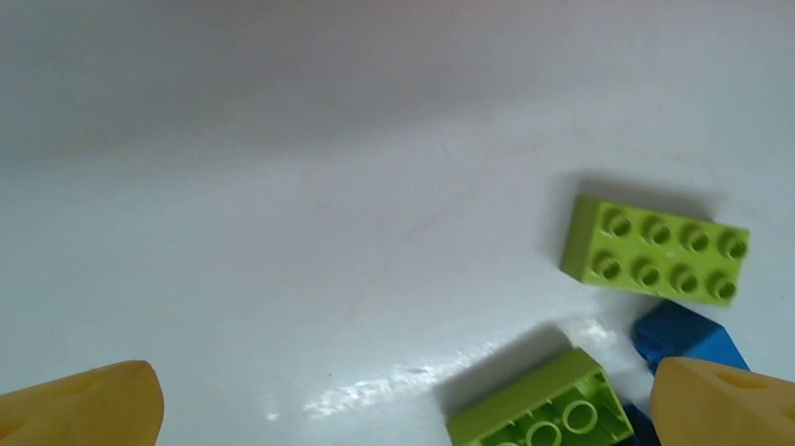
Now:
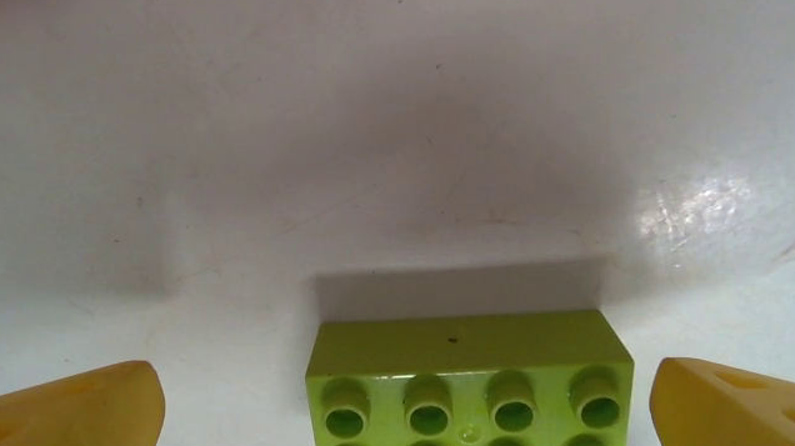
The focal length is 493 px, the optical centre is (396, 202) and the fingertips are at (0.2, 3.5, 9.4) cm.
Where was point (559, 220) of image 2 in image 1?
[706, 168]
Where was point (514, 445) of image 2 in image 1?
[687, 268]
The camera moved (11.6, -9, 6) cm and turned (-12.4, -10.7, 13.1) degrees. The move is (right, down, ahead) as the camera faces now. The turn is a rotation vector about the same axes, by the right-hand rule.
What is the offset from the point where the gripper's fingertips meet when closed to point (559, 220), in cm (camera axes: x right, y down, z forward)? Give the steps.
In image 1: (706, 168)
Lens distortion: small
Without the rotation = (706, 168) rotated by (12.4, 10.7, -13.1) degrees = (845, -55)
Disparity in x = 845 − 559 = 286 px
Pixels from centre = 845 − 396 = 449 px
Depth = (focal length × move right − pixels from centre × move ahead) ÷ disparity = (493 × 11.6 − 449 × 6) ÷ 286 = (5718.8 − 2694) ÷ 286 = 3024.8 ÷ 286 = 10.6 cm
Right of the camera = (x − centre x) × depth ÷ focal length = (559 − 396) × 10.6 ÷ 493 = 3.5 cm
Down from the camera = (y − centre y) × depth ÷ focal length = (220 − 202) × 10.6 ÷ 493 = 0.4 cm
Offset = (right, down, depth) − fingertips = (3.5, 0.4, 10.6) − (0.2, 3.5, 9.4) = (3.3, -3.1, 1.2) cm
Would the fingertips close on that exact spot? no
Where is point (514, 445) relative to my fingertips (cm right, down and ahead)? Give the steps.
In image 1: (687, 268)
Lens distortion: small
Without the rotation = (687, 268) rotated by (12.4, 10.7, -13.1) degrees = (828, 73)
Disparity in y = 73 − 445 = -372 px
Pixels from centre = 73 − 202 = -129 px
Depth = (focal length × move down − pixels from centre × move ahead) ÷ disparity = (493 × (-9) − (-129) × 6) ÷ (-372) = (-4437 − (-774)) ÷ (-372) = -3663 ÷ (-372) = 9.8 cm
Right of the camera = (x − centre x) × depth ÷ focal length = (514 − 396) × 9.8 ÷ 493 = 2.3 cm
Down from the camera = (y − centre y) × depth ÷ focal length = (445 − 202) × 9.8 ÷ 493 = 4.8 cm
Offset = (right, down, depth) − fingertips = (2.3, 4.8, 9.8) − (0.2, 3.5, 9.4) = (2.1, 1.3, 0.4) cm
Would the fingertips close on that exact spot? maybe
